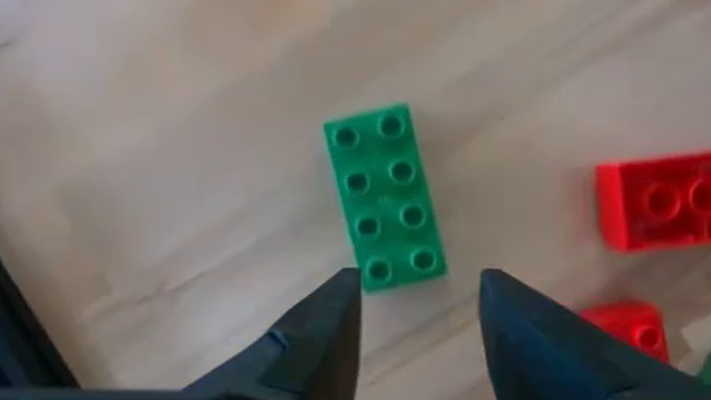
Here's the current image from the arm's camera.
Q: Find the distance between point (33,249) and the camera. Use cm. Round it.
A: approx. 21 cm
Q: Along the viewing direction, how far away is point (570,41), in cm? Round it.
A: approx. 19 cm
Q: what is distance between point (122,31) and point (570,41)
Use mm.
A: approx. 174 mm
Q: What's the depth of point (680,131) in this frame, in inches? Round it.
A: approx. 7 in
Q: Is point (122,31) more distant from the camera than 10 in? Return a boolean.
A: false
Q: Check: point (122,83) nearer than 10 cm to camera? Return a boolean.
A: false
